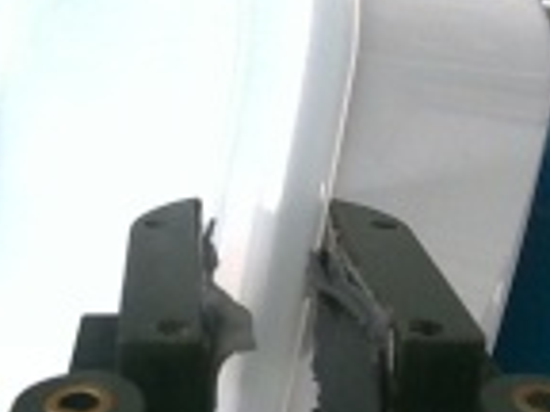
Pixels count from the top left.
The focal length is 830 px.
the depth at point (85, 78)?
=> 16 centimetres.
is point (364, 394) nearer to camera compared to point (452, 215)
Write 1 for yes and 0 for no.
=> 1
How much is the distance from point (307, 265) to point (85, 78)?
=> 8 centimetres.
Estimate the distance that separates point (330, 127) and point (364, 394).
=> 3 centimetres.
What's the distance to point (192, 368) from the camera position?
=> 7 centimetres.
